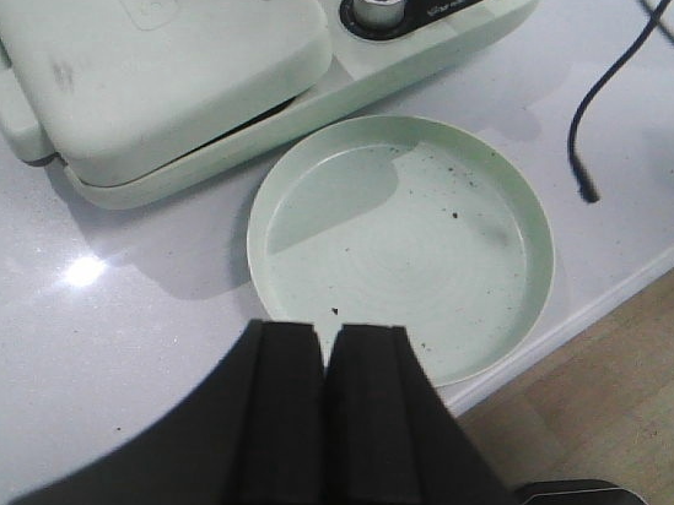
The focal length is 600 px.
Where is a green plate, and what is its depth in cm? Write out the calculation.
Location: (389, 220)
Edges: (256, 201), (550, 286)
Size in pixels = sqrt((550 - 256)**2 + (286 - 201)**2) = 306 px
Actual size ~ 18.4 cm
Distance from the camera = focal length * actual size / size in pixels = 600 * 18.4 / 306 = 36.1 cm
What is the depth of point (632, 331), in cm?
115.7
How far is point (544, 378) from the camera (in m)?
1.113
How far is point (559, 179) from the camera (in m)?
0.410
